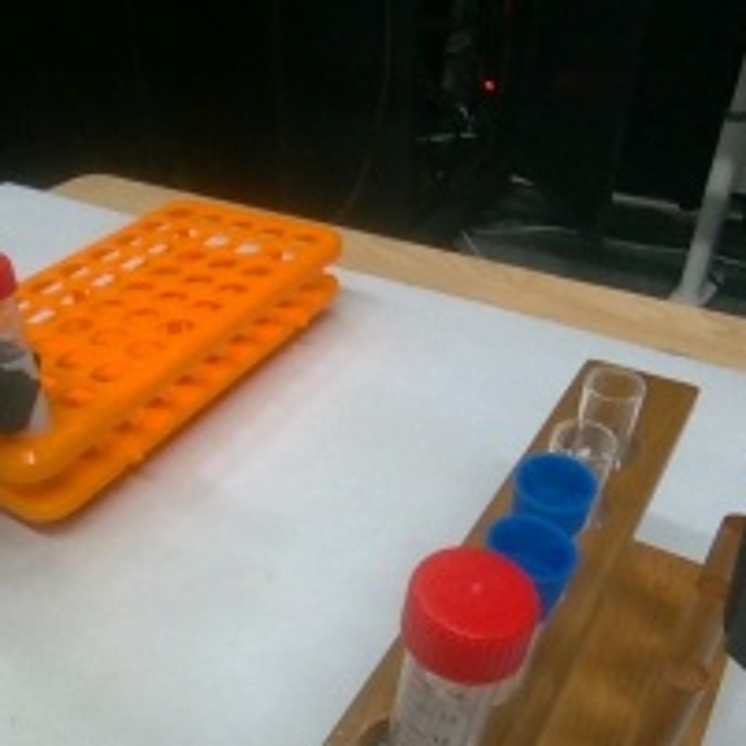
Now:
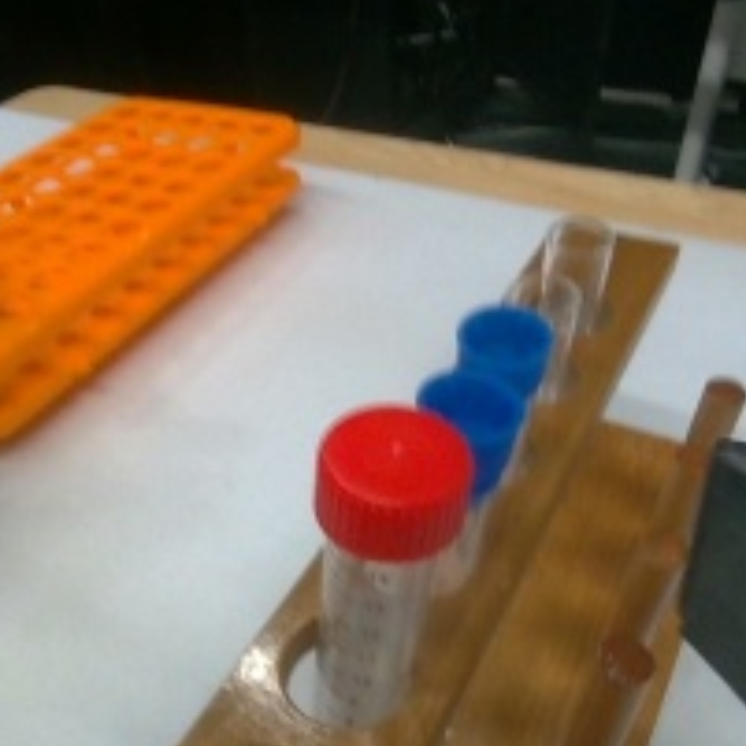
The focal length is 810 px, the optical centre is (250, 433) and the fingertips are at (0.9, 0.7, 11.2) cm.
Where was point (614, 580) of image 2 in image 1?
[635, 691]
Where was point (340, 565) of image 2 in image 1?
[418, 679]
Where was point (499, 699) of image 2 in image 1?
out of view
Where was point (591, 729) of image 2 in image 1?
out of view
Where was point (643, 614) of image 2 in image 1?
[667, 729]
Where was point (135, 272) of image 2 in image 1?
[188, 368]
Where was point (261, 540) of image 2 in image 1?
[301, 632]
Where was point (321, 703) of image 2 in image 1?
out of view
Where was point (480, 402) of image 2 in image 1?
[539, 545]
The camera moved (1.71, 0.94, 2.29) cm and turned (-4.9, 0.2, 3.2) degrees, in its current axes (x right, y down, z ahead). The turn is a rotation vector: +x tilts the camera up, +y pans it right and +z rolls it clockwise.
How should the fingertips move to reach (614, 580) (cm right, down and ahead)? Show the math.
Same point in image 1: (635, 691)
Lens distortion: small, but the parallax is too slight for a reliable depth
Depth ≈ 22.7 cm
Right of the camera = (x - centre x) * depth / focal length = (614 - 250) * 22.7 / 810 = 10.2 cm
Down from the camera = (y - centre y) * depth / focal length = (580 - 433) * 22.7 / 810 = 4.1 cm
Offset = (right, down, depth) - fingertips = (10.2, 4.1, 22.7) - (0.9, 0.7, 11.2) = (9.3, 3.4, 11.5) cm
Between the fingers? no
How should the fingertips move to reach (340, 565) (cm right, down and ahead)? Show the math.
Same point in image 1: (418, 679)
Lens distortion: small
With the camera's turn undone = (418, 679) rotated by (4.9, -0.2, -3.2) degrees = (423, 596)
Parallax in x = 423 - 340 = 83 px
Pixels from centre = 423 - 250 = 173 px
Depth = (focal length * move right - pixels from centre * move ahead) / parallax = (810 * 1.71 - 173 * 2.29) / 83 = (1385.1 - 396.17) / 83 = 988.93 / 83 = 11.9 cm
Right of the camera = (x - centre x) * depth / focal length = (340 - 250) * 11.9 / 810 = 1.3 cm
Down from the camera = (y - centre y) * depth / focal length = (565 - 433) * 11.9 / 810 = 1.9 cm
Offset = (right, down, depth) - fingertips = (1.3, 1.9, 11.9) - (0.9, 0.7, 11.2) = (0.4, 1.2, 0.7) cm
Between the fingers? maybe
